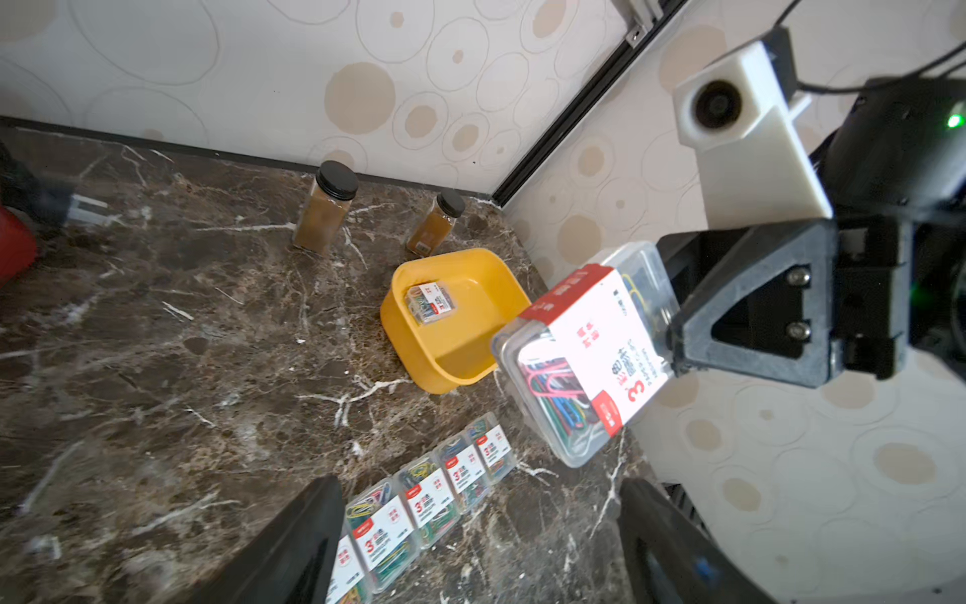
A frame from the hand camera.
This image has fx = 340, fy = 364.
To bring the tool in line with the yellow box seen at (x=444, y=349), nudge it left.
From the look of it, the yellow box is 47.8 centimetres from the camera.
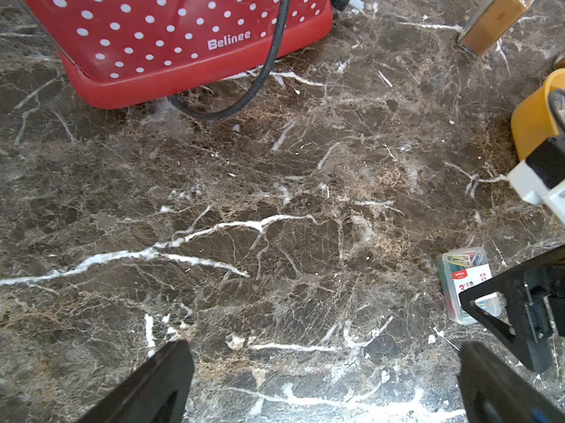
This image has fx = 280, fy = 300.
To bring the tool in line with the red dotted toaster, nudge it left.
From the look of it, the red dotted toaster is 21.3 centimetres from the camera.
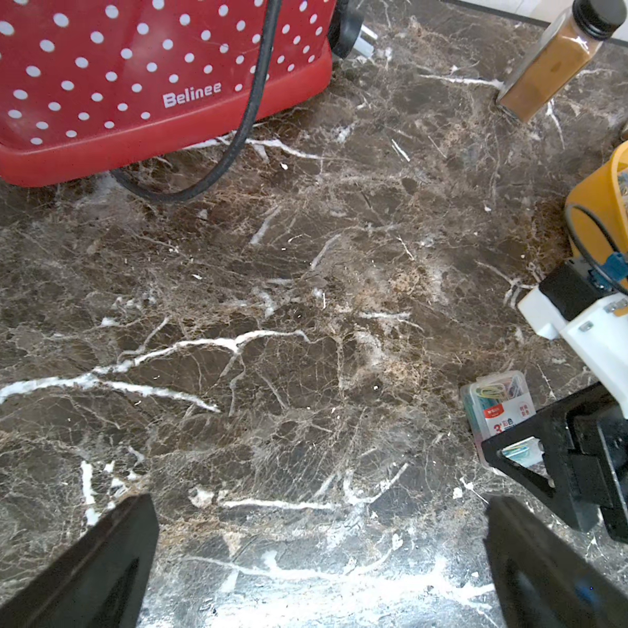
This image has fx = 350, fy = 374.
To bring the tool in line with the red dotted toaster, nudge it left.
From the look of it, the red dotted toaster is 20.6 centimetres from the camera.
